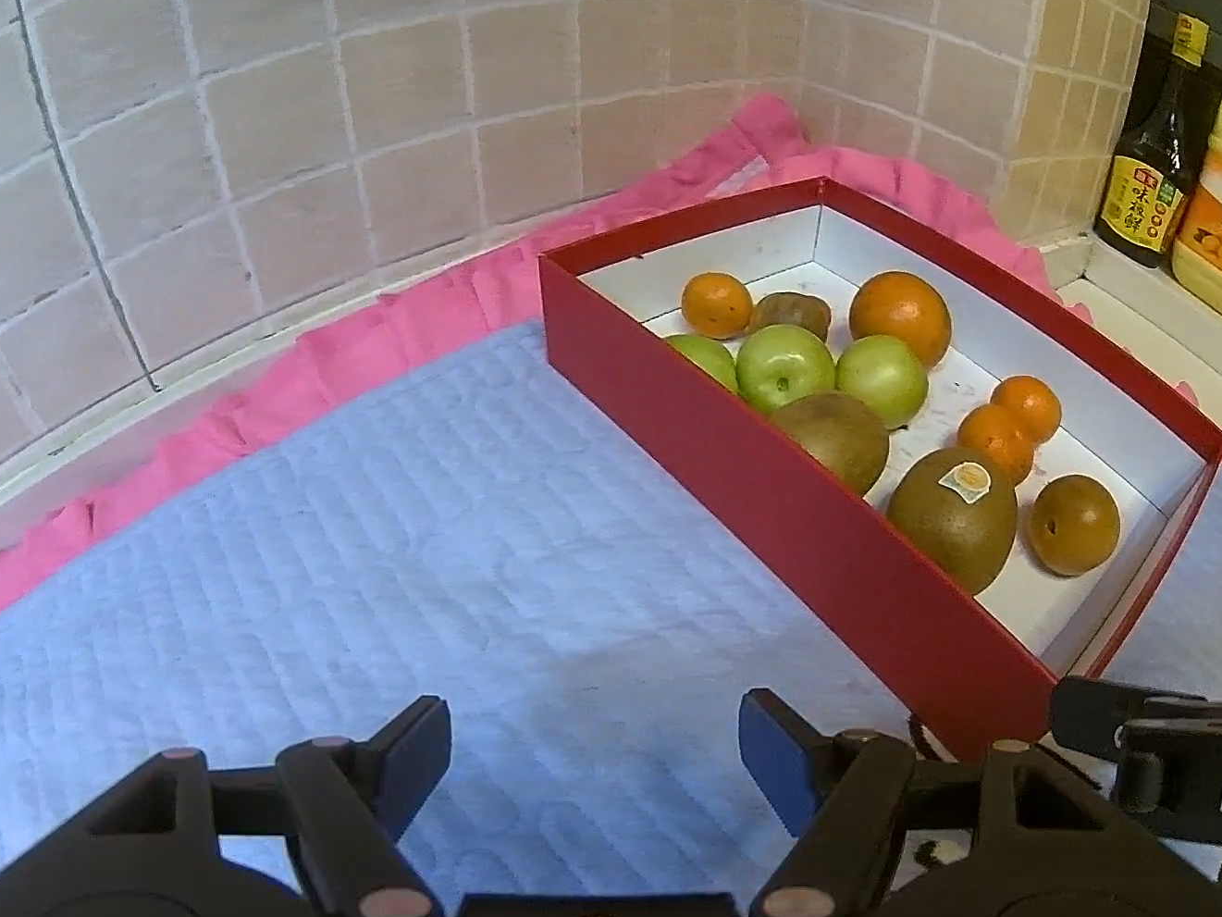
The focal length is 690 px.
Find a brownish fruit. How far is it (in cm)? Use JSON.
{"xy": [1073, 529], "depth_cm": 24.4}
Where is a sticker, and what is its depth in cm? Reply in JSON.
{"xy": [965, 479], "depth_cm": 23.4}
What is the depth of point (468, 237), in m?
0.401
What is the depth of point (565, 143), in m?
0.393
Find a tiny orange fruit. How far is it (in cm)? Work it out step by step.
Pixel: (713, 300)
Edge pixels: (682, 299), (752, 311)
Size in pixels = sqrt((752 - 682)^2 + (311 - 299)^2) = 71 px
True size ≈ 3.8 cm
Depth = focal length * true size / size in pixels = 690 * 3.8 / 71 = 36.9 cm
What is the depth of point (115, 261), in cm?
27.0
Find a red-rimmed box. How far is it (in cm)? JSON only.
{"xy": [975, 667], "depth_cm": 19.2}
